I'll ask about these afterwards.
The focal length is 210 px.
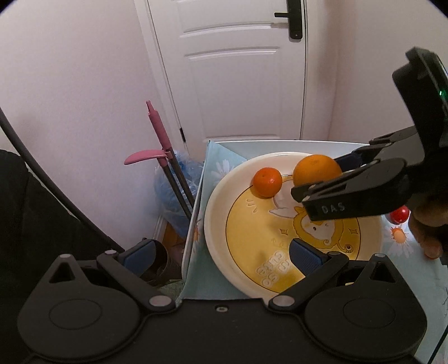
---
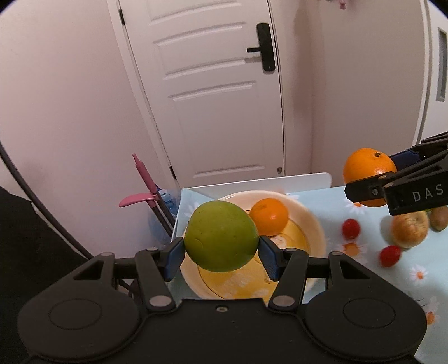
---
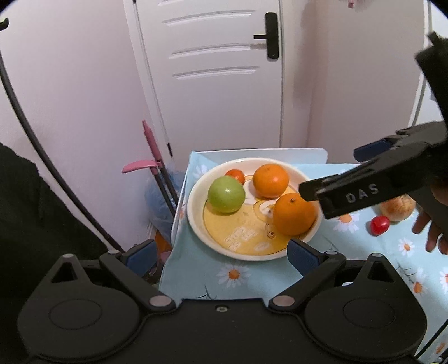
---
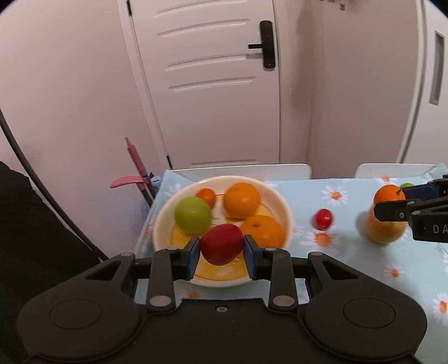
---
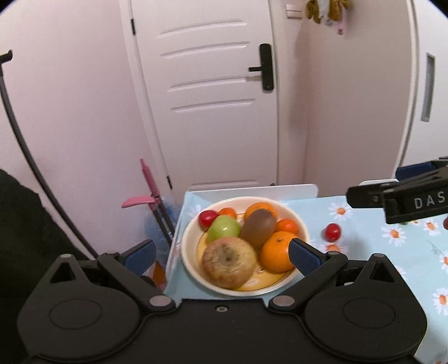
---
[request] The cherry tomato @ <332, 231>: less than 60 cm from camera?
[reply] yep
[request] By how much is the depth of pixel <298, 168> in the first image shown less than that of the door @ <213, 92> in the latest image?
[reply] 88.2 cm
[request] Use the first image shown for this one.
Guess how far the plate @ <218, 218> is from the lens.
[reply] ~23.5 cm
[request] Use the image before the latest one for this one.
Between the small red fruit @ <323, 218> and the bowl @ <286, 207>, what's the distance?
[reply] ~6.3 cm
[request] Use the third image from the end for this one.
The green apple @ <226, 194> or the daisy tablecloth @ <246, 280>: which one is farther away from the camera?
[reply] the green apple
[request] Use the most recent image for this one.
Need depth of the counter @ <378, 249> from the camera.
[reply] ~29.4 cm
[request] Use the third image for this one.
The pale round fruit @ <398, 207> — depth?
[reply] ~24.7 cm
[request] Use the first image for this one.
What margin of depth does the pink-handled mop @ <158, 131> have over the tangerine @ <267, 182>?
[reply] ~15.3 cm
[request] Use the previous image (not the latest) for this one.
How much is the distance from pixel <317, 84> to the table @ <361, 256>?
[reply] ~100.9 cm
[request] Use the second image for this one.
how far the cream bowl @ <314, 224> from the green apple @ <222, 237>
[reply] ~19.9 cm
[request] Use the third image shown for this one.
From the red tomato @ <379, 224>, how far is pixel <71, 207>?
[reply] ~82.7 cm
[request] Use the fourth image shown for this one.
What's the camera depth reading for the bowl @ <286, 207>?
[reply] ~29.9 cm
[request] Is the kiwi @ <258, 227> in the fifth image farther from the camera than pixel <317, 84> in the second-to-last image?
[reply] nope
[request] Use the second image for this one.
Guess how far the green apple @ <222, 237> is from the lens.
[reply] ~13.2 cm
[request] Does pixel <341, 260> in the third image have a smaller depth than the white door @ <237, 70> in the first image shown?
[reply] yep
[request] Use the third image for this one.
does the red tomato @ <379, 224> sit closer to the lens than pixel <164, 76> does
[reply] yep
